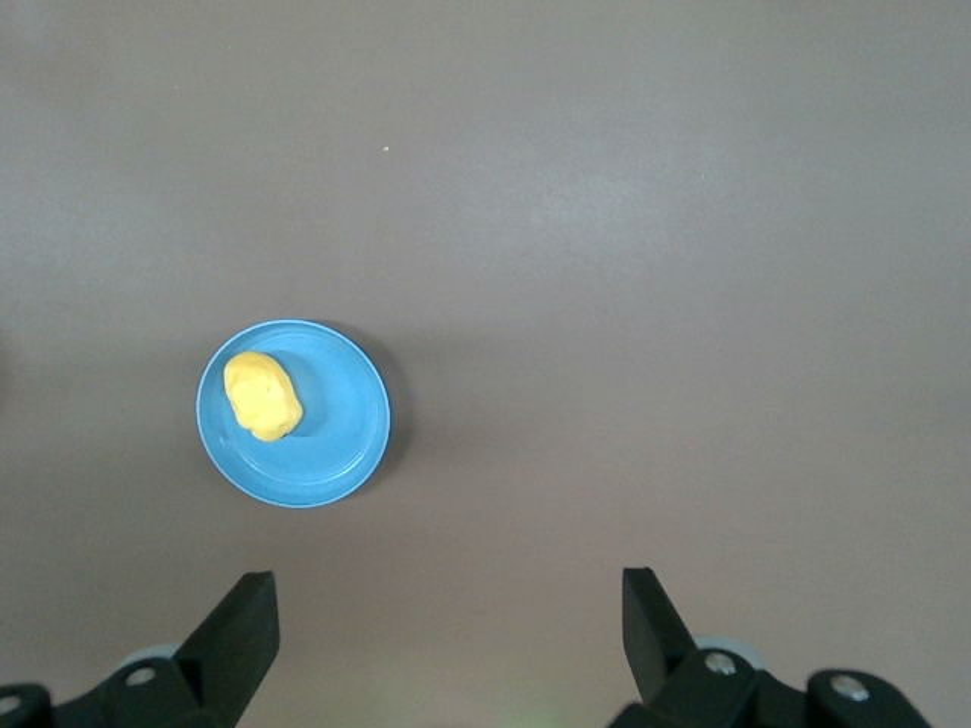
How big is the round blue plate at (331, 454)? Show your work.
Physical size ≈ 19.5 cm
Opposite edges: (197, 414), (389, 414)
Apparent size = 389 − 197 = 192 px
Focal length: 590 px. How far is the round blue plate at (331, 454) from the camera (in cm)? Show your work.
Distance from the camera = focal length × physical size ÷ apparent size = 590 × 19.5 ÷ 192 = 59.9 cm
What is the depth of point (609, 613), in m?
0.66
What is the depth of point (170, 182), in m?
0.58
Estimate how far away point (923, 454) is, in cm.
63.0
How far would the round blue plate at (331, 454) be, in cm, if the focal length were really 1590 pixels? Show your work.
Distance from the camera = focal length × physical size ÷ apparent size = 1590 × 19.5 ÷ 192 = 161.5 cm
